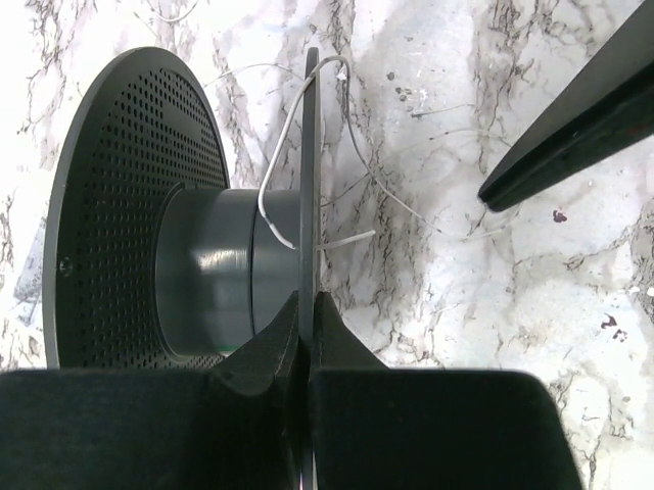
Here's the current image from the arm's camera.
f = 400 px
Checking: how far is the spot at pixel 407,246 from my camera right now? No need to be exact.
Approximately 12 in.
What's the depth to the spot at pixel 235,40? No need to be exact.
13 in or so.
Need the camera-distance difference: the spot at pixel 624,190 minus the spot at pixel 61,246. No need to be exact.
6 in behind.
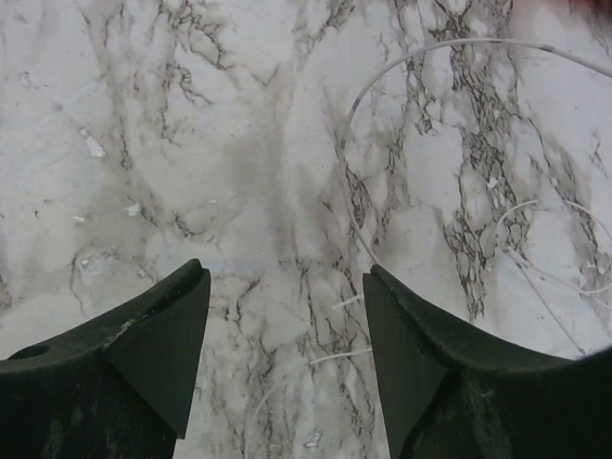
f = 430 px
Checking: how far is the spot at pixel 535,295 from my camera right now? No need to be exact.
Approximately 11 in.
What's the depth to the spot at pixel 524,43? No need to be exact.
12 in or so.
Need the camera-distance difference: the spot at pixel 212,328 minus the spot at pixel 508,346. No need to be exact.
6 in behind.
